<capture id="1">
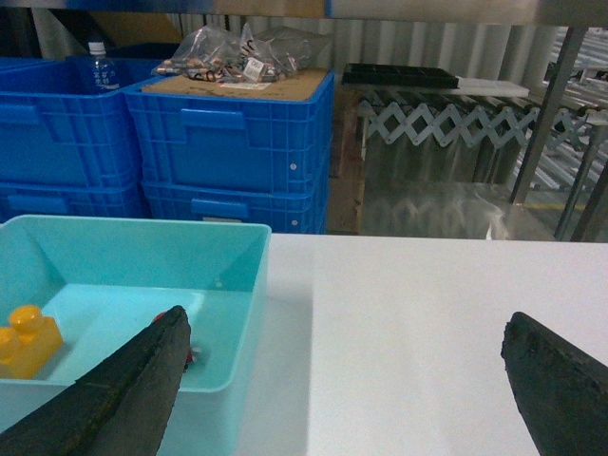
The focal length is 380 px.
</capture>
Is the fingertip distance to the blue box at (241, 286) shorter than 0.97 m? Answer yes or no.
yes

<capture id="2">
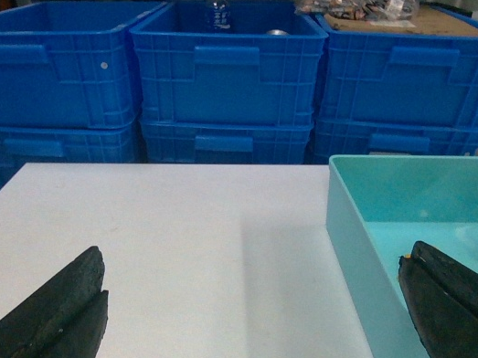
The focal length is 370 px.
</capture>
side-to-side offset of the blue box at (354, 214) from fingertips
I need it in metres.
0.118 m to the right

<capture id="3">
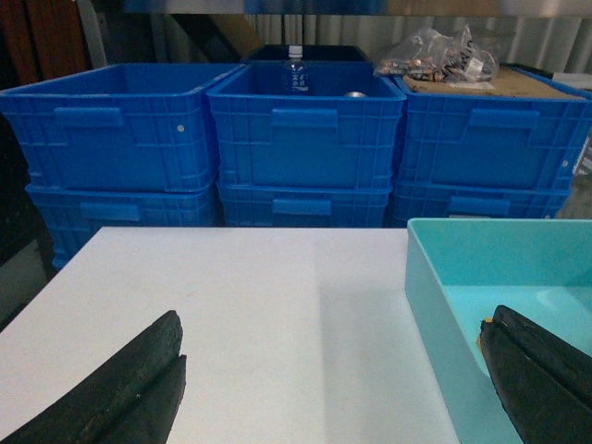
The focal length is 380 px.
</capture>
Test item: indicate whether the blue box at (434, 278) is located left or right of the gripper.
right

